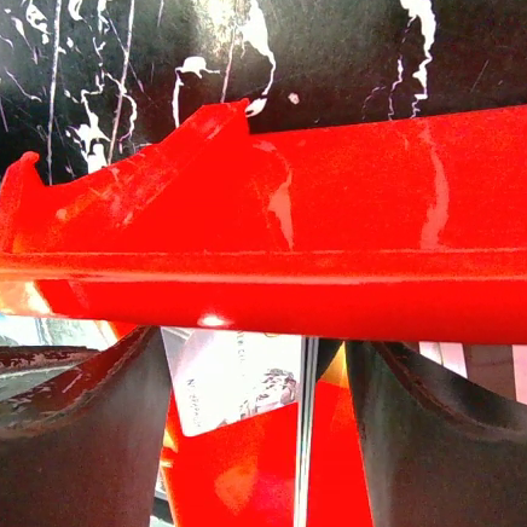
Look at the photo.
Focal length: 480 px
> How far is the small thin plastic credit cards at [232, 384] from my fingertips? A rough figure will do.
~2 cm.
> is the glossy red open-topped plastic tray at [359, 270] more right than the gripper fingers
Yes.
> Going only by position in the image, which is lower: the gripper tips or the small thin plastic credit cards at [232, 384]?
The small thin plastic credit cards at [232, 384].
